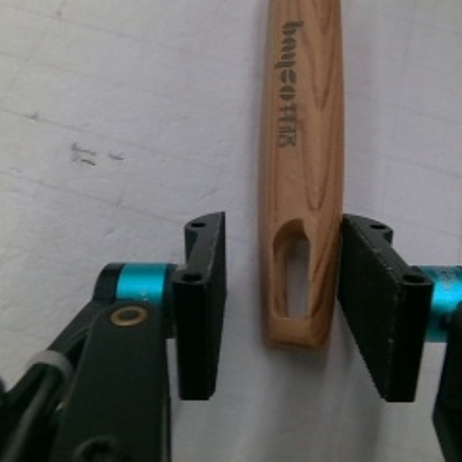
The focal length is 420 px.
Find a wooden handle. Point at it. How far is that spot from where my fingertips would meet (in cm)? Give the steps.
Where the fingertips would meet: at (280, 258), depth ~ 11.4 cm
Wooden handle: at (303, 91), depth ~ 10.6 cm
Forward = object depth - fingertip depth = 10.6 - 11.4 = -0.8 cm
Right of the fingertips ~ 0.5 cm
Down from the fingertips ~ -4.3 cm
Total distance = sqrt(forward**2 + right**2 + down**2) = sqrt((-0.8)**2 + 0.5**2 + (-4.3)**2) = 4.4 cm
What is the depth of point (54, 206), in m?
0.12
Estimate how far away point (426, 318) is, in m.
0.07
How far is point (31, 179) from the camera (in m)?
0.12
